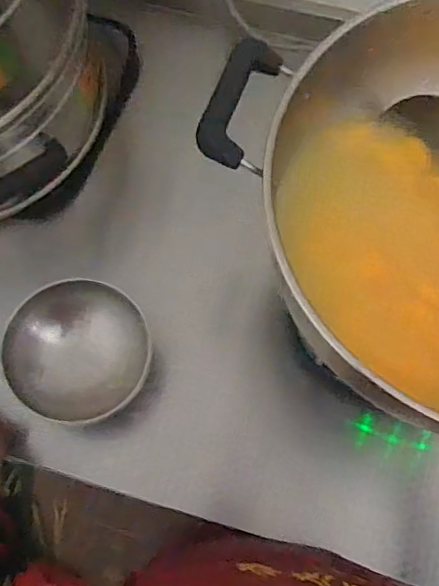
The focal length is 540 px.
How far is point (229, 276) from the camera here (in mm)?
794

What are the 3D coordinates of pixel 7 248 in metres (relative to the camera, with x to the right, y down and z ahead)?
(-0.270, -0.056, 0.691)

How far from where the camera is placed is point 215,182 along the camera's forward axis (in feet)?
3.00

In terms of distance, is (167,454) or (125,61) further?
(167,454)

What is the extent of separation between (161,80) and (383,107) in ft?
1.14

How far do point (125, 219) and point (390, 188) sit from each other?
0.41m

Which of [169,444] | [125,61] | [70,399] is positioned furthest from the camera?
[169,444]

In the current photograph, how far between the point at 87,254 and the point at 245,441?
370 mm

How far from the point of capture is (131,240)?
32.12 inches

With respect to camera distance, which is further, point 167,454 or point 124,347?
point 167,454

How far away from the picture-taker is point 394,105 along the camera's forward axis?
1.643 ft

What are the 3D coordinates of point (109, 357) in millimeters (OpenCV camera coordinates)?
(-109, 65, 529)

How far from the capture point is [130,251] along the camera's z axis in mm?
825

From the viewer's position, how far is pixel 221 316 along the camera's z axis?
0.80 m

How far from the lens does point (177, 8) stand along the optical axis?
73.0 centimetres

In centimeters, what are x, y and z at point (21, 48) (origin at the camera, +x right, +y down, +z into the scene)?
(-17.2, -21.0, 48.8)

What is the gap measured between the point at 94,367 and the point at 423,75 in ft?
1.34

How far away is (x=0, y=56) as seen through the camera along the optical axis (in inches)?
18.31

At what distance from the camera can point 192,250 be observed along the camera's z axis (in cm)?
94.7

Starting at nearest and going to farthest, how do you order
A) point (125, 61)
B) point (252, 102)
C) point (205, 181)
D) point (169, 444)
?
point (252, 102)
point (125, 61)
point (169, 444)
point (205, 181)

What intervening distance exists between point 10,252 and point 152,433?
30.5 cm

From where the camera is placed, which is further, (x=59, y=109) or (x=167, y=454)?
(x=167, y=454)

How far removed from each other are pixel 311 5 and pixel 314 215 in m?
0.33
